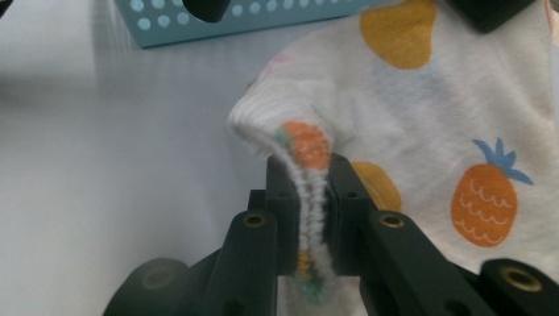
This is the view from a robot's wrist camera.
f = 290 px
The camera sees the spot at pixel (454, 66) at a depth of 4.3 inches.
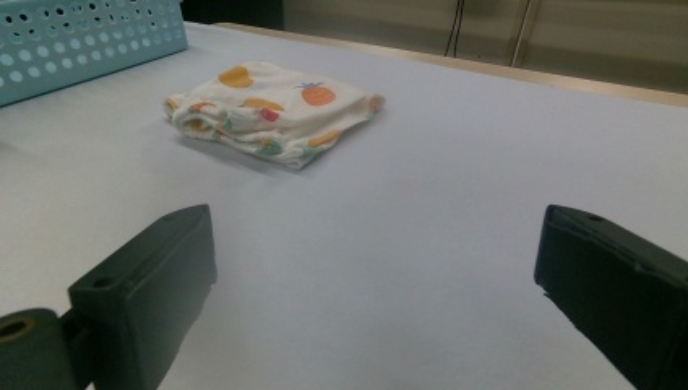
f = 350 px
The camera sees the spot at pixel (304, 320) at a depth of 6.1 inches.
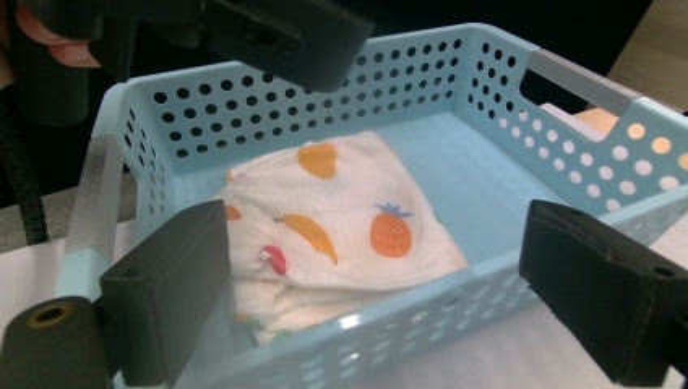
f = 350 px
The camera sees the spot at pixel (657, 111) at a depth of 7.6 inches.
